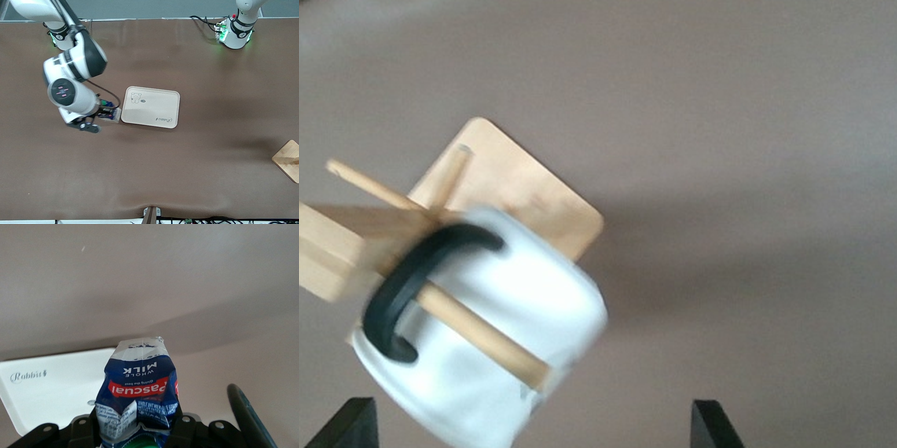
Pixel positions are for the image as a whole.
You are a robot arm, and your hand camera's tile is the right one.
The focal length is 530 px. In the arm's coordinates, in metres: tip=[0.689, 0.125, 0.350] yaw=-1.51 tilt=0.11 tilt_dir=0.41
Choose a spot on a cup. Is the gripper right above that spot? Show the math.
Cup: at (454, 394)
Spot straight below the gripper: (552, 371)
Gap right in the image ≈ -0.038 m
Gap up in the image ≈ -0.005 m
Image right, in the arm's axes = (cos(yaw), sin(yaw)) = (cos(-1.51), sin(-1.51)) = (0.061, -0.998)
Image up, in the arm's axes = (-sin(yaw), cos(yaw)) = (0.998, 0.061)
Move = gap right × image right + gap up × image up = -0.038 × (0.061, -0.998) + (-0.005) × (0.998, 0.061) = (-0.007, 0.038) m
New position = tip + move = (0.689, 0.125) + (-0.007, 0.038) = (0.682, 0.163) m
Distance to move = √((-0.007)² + 0.038²) = 0.039 m
Lined up (within 0.02 m)? 0.039 ≥ 0.02, so no
